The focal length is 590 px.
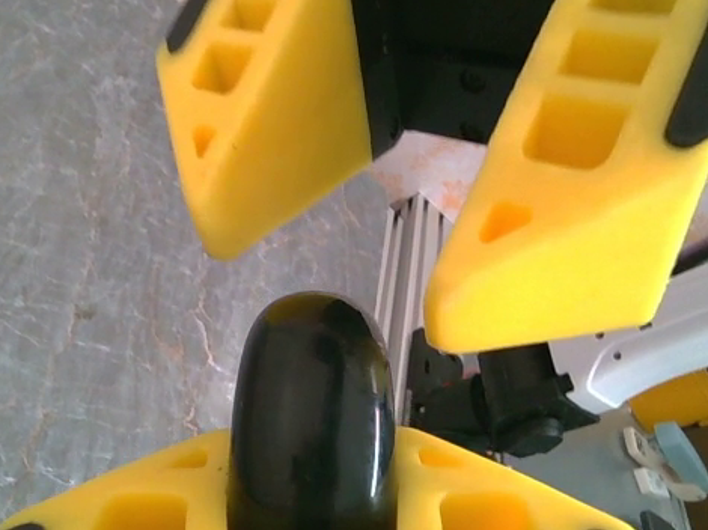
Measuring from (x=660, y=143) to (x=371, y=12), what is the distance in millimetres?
73

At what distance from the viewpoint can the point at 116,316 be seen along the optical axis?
363 millimetres

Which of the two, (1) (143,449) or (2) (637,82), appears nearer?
(2) (637,82)

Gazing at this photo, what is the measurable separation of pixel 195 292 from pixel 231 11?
33.1cm

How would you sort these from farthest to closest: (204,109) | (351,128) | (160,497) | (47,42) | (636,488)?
(636,488) > (47,42) > (351,128) > (204,109) > (160,497)

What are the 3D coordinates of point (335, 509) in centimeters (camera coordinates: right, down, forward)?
(-0.2, 2.6, 6.4)

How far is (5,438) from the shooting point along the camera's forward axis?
0.28 meters

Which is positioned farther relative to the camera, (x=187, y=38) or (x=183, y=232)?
(x=183, y=232)

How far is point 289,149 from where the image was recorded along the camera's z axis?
11.1cm

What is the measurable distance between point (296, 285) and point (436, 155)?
0.30 meters

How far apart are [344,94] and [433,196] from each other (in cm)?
64.5

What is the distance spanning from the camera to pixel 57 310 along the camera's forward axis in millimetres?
335

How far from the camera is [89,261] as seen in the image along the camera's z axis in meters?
0.36

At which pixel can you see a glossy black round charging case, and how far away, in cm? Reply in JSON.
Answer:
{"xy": [314, 452], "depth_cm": 6.5}

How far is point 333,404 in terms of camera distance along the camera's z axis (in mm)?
67

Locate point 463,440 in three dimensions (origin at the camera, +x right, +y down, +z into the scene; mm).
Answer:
(88, 142, 496)

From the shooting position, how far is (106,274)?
37.0 centimetres

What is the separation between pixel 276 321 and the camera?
7.5cm
